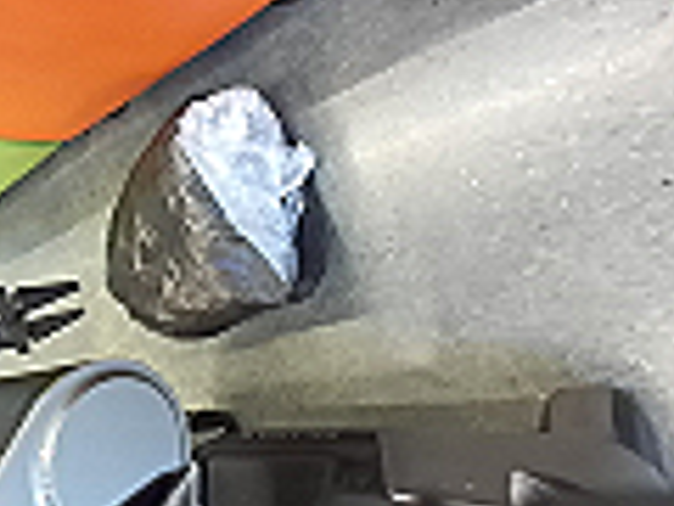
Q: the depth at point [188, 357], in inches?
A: About 36.1 inches from the camera.
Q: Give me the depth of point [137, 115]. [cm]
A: 95.1 centimetres from the camera.
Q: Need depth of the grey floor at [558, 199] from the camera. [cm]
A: Roughly 57.9 centimetres.
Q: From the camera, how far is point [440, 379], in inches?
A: 25.9 inches from the camera.
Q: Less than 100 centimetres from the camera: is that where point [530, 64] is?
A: Yes
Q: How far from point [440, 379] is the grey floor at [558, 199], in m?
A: Looks like 0.257 metres.
